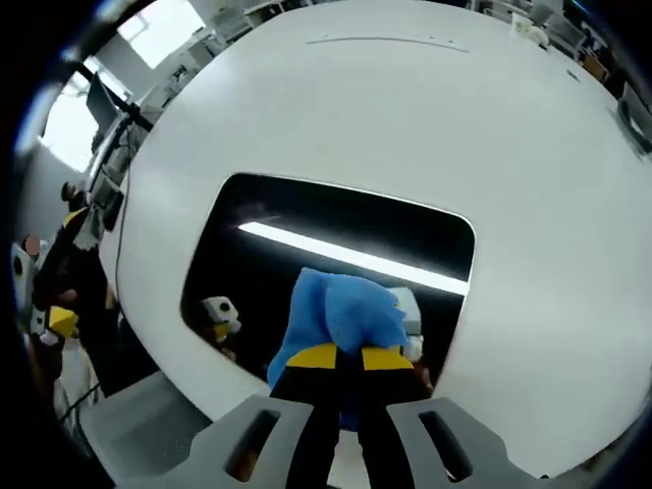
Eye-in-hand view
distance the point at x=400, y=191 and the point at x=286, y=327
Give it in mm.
Around 130 mm, point to point.
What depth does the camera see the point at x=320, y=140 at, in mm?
It's roughly 183 mm from the lens.
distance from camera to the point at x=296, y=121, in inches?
Somewhere near 7.8 in.
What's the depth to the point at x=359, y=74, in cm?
Around 20.4 cm.
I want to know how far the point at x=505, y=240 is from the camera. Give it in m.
The camera is 0.126 m from the point at x=505, y=240.
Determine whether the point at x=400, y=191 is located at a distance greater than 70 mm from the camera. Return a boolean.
true
